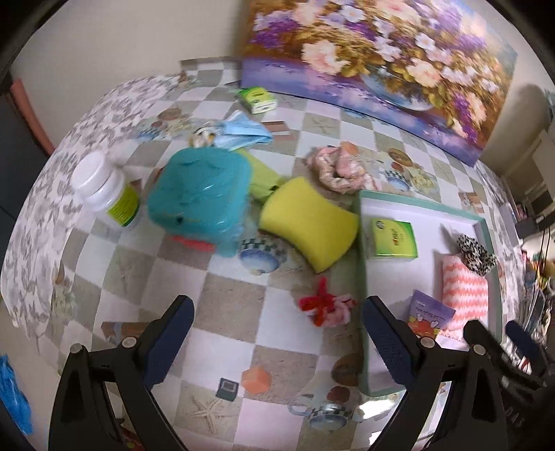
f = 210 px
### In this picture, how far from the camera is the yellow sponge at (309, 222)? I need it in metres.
0.213

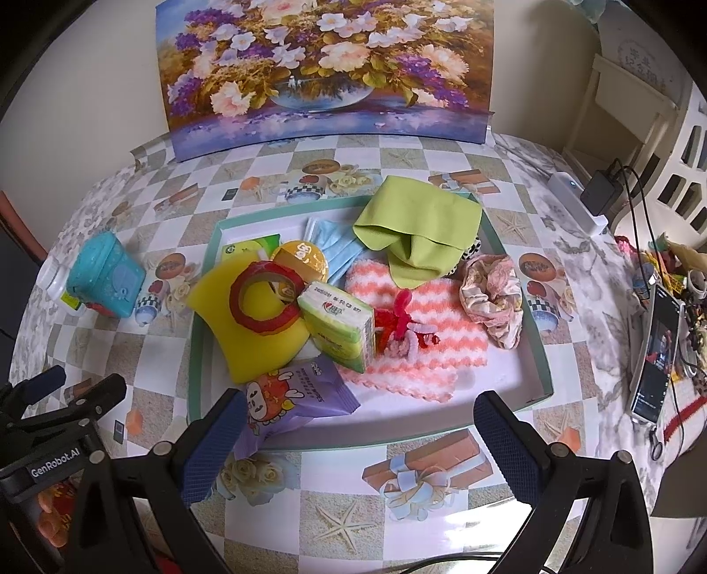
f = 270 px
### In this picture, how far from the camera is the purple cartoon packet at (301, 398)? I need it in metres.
0.168

